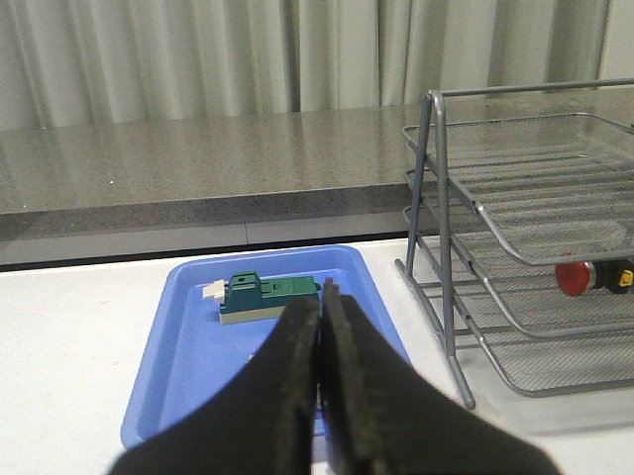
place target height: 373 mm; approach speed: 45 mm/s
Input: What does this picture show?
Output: It shows a blue tray with a dark green object in it on a white surface, next to a wire mesh rack.
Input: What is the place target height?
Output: 373 mm
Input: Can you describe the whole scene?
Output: A blue tray holding a dark green object sits on a white surface, with a dark, blurry shape in front of it close to the camera. To the right is a rack of metal mesh shelves with a red and black item on it. Behind them are a grey speckled surface and a pale curtain.
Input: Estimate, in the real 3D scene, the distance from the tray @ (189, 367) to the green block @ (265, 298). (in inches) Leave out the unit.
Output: 4.5
